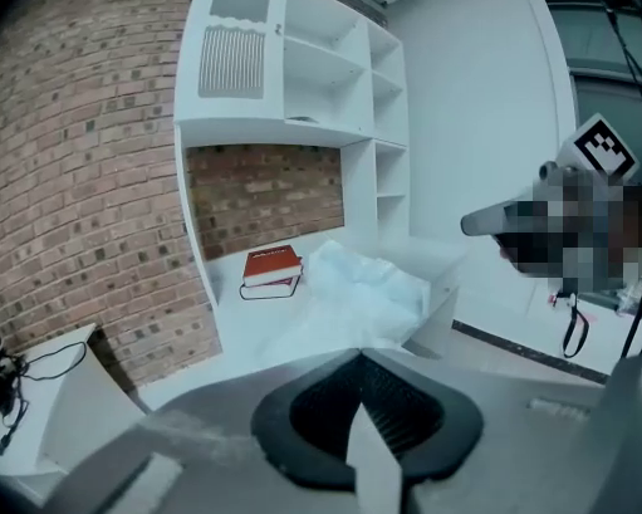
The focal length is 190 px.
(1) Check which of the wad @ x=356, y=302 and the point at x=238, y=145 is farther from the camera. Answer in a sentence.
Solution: Between the point at x=238, y=145 and the wad @ x=356, y=302, the one that lies farther from the camera is the point at x=238, y=145.
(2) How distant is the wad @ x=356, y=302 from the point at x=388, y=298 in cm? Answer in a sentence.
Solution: From the point at x=388, y=298 to the wad @ x=356, y=302 it is 2.2 cm.
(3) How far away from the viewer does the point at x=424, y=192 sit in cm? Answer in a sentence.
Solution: Measured from the camera, the point at x=424, y=192 is 109.3 cm away.
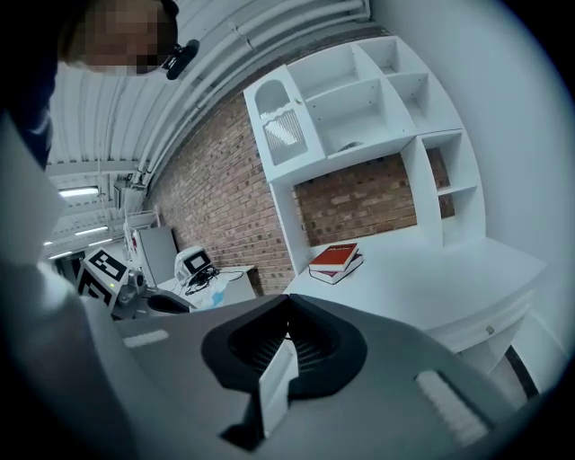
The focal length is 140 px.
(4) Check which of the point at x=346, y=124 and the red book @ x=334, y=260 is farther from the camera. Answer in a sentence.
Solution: Between the red book @ x=334, y=260 and the point at x=346, y=124, the one that lies farther from the camera is the point at x=346, y=124.
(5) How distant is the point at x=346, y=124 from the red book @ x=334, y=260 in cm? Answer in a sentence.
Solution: From the red book @ x=334, y=260 to the point at x=346, y=124 it is 77.1 cm.
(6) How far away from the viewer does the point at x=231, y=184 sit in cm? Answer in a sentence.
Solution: Measured from the camera, the point at x=231, y=184 is 115.7 cm away.
